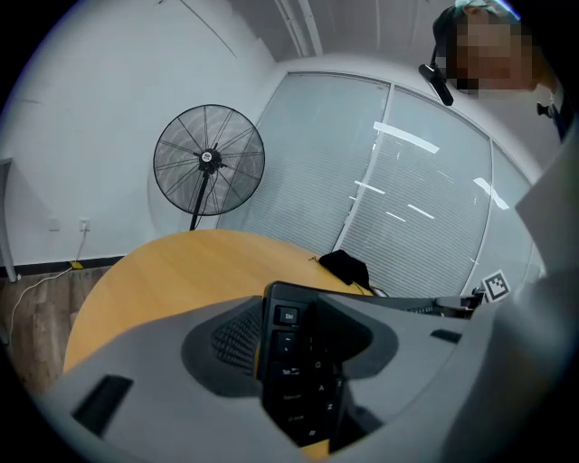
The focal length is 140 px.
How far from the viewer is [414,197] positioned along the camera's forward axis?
0.705 meters

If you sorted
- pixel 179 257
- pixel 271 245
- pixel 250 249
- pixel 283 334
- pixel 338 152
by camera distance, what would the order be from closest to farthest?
1. pixel 283 334
2. pixel 179 257
3. pixel 250 249
4. pixel 271 245
5. pixel 338 152

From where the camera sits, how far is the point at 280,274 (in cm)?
39.1

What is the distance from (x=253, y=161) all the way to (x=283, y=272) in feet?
2.796

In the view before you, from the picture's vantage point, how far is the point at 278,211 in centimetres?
102.3

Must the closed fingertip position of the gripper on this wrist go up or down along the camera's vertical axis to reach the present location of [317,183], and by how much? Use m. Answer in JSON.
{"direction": "up", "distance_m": 0.401}

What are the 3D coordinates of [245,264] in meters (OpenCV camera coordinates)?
(-0.124, 0.090, 0.362)

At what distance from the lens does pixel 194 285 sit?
209mm

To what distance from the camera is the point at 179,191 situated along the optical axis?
0.702m

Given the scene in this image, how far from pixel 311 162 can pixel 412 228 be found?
0.838 m

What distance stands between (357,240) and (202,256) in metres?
0.855

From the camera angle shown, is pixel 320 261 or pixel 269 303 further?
pixel 320 261

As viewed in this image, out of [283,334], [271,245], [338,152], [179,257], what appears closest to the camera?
[283,334]

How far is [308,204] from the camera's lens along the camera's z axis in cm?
94.9

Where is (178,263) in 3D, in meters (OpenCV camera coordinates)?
(-0.233, 0.066, 0.234)

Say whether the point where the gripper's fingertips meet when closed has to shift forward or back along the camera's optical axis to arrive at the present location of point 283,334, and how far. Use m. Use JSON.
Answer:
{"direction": "back", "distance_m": 0.028}

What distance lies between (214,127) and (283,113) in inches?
26.05

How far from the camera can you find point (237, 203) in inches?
37.31

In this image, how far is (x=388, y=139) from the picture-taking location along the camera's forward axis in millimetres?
742

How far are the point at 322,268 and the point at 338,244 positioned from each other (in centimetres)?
33.7

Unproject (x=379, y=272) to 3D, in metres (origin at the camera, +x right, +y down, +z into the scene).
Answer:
(0.589, 0.269, 0.791)

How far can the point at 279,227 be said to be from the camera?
40.19 inches

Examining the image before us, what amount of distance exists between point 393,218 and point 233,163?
3.761 feet

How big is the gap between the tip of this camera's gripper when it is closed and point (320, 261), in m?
0.557

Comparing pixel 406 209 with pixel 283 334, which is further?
pixel 406 209

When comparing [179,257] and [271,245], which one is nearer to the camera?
[179,257]

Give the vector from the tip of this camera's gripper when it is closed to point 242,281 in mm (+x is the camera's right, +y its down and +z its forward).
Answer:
(-116, 58, 175)
